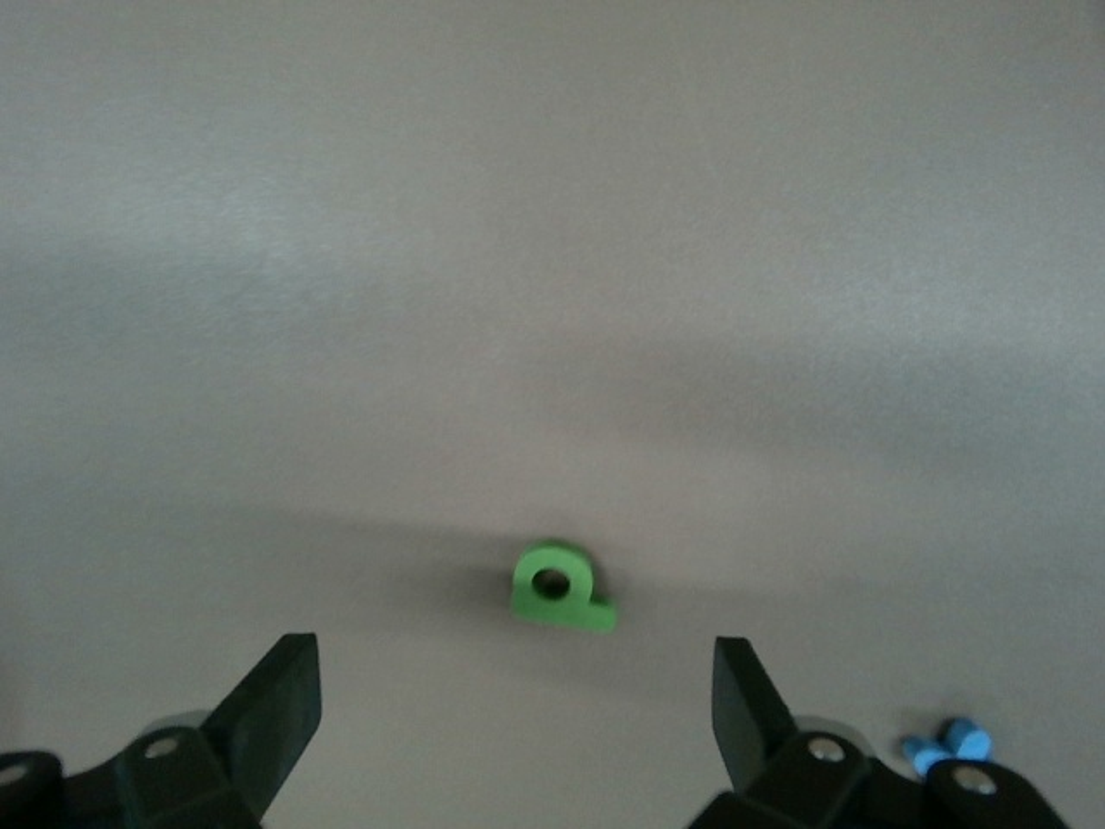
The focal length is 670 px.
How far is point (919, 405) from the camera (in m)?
0.20
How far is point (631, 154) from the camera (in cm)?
18.8
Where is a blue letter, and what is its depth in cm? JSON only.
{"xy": [948, 745], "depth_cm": 20.8}
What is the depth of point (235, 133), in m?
0.19
